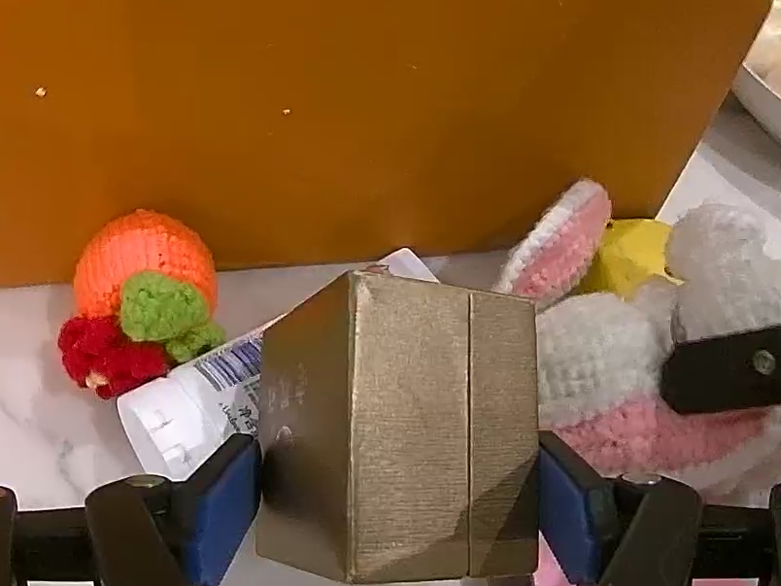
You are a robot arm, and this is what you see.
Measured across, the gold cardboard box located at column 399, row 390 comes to 5.5 cm.
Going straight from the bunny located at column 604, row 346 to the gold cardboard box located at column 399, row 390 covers 7.4 cm.
